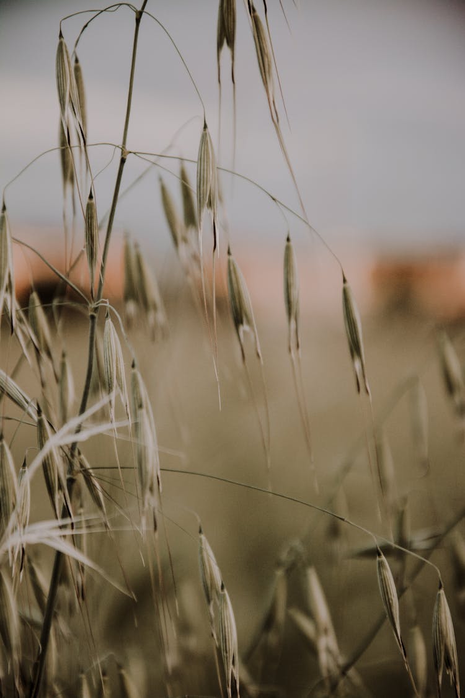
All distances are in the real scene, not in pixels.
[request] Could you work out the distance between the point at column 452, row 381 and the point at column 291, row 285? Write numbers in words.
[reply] Six centimetres
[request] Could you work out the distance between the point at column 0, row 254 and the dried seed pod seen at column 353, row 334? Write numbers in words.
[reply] Seven centimetres
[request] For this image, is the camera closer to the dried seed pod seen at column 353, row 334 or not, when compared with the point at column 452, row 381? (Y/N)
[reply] Y
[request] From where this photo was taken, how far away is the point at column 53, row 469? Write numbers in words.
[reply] Ten centimetres
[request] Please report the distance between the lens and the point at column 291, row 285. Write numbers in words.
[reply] Twelve centimetres
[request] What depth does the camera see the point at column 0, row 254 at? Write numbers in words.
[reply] Ten centimetres
